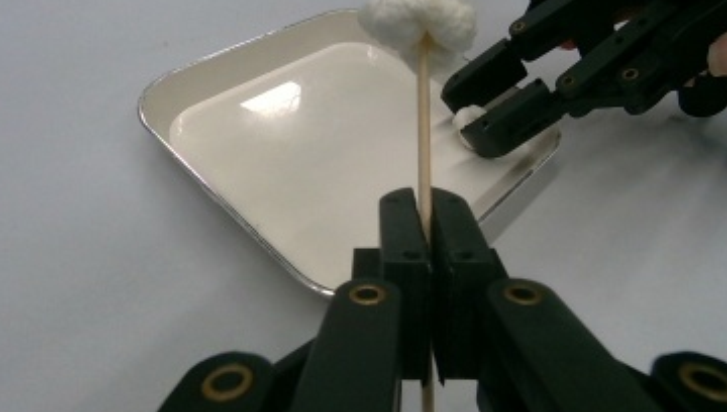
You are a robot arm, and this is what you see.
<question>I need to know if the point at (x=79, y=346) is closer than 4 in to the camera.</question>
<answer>No.</answer>
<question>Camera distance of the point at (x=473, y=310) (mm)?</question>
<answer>76 mm.</answer>
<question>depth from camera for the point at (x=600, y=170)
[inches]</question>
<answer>8.4 in.</answer>
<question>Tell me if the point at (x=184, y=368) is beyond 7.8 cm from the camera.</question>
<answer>Yes.</answer>
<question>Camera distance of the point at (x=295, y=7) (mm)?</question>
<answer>292 mm.</answer>
